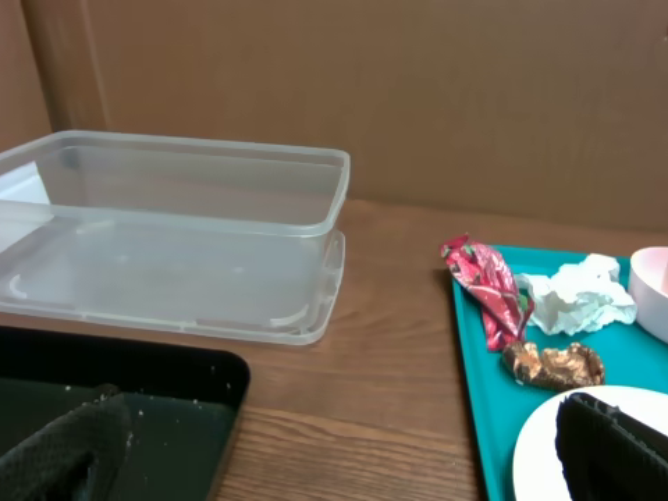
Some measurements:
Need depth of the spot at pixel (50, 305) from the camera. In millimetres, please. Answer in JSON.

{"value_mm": 383}

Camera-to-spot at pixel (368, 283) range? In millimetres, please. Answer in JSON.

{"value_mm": 443}

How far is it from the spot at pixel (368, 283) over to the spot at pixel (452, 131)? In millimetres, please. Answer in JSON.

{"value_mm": 241}

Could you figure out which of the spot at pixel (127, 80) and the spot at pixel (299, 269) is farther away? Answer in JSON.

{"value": "spot at pixel (127, 80)"}

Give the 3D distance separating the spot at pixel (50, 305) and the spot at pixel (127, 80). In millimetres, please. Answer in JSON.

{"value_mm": 376}

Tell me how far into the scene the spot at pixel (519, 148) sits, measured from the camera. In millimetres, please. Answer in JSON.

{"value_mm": 551}

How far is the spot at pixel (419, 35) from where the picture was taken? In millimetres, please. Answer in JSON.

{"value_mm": 513}

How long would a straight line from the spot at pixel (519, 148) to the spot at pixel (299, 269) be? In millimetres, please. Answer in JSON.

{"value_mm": 363}

